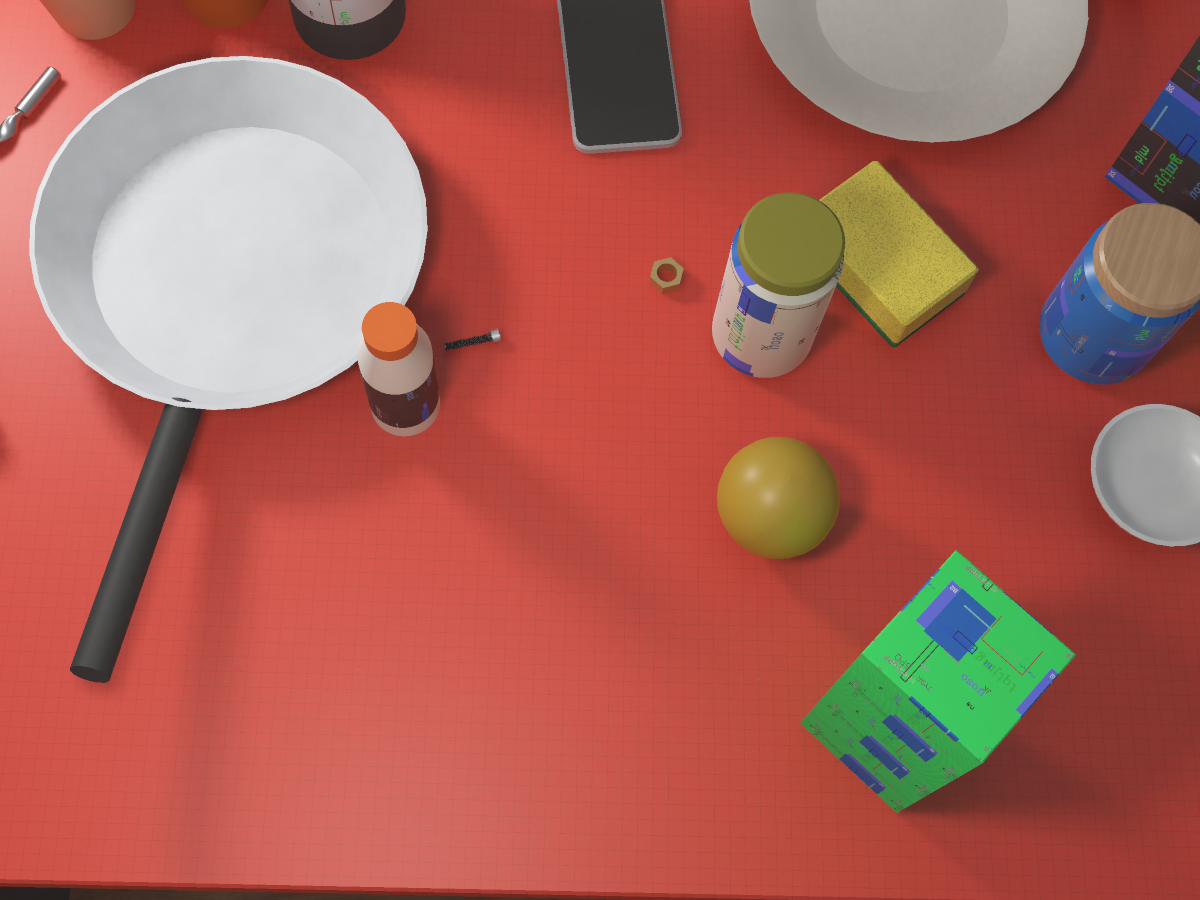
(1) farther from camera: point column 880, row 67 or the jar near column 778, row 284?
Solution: point column 880, row 67
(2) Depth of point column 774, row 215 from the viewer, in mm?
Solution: 901
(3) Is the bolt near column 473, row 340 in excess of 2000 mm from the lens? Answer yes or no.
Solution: no
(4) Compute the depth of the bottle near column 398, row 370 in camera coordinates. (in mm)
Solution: 904
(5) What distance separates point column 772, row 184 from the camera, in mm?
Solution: 1059
